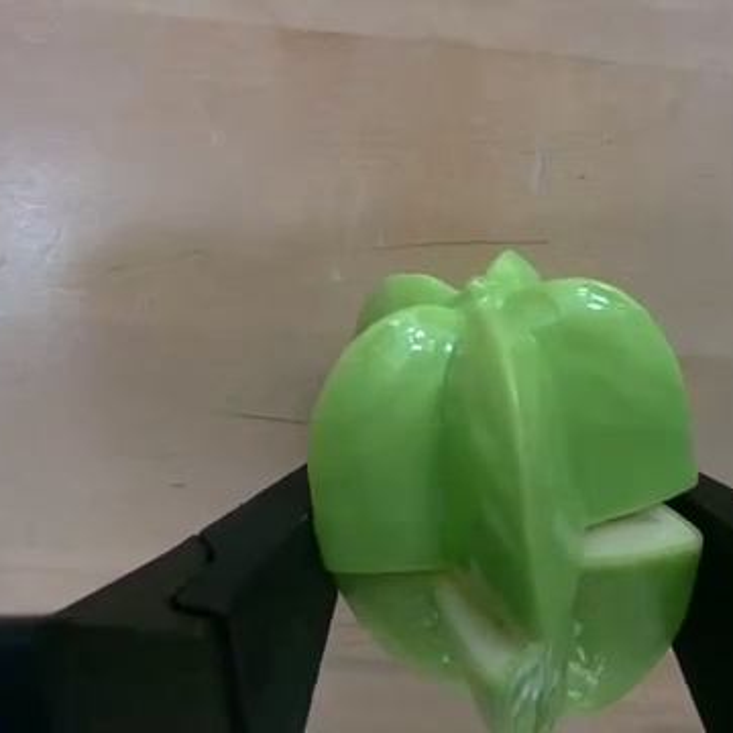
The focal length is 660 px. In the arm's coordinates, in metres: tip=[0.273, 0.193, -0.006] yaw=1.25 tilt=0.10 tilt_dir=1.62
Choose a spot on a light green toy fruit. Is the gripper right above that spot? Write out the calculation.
Light green toy fruit: at (503, 459)
Spot straight below the gripper: (503, 488)
Error right in the picture ≈ -0.005 m
Error up in the picture ≈ 0.019 m
Picture right, in the arm's axes = (cos(yaw), sin(yaw)) = (cos(1.25), sin(1.25)) = (0.315, 0.949)
Picture up, in the arm's axes = (-sin(yaw), cos(yaw)) = (-0.949, 0.315)
Move = error right × picture right + error up × picture up = -0.005 × (0.315, 0.949) + 0.019 × (-0.949, 0.315) = (-0.020, 0.001) m
Goal = tip + move = (0.273, 0.193) + (-0.020, 0.001) = (0.253, 0.194) m
Distance to move = √((-0.020)² + 0.001²) = 0.02002 m
Lined up (within 0.02 m)? 0.02002 ≥ 0.02, so no
